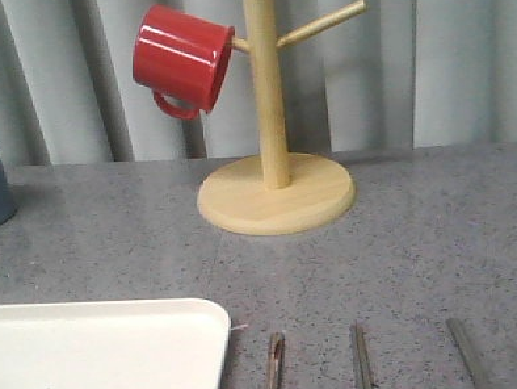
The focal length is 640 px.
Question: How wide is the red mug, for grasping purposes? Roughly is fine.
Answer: approximately 7cm

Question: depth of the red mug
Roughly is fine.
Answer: approximately 51cm

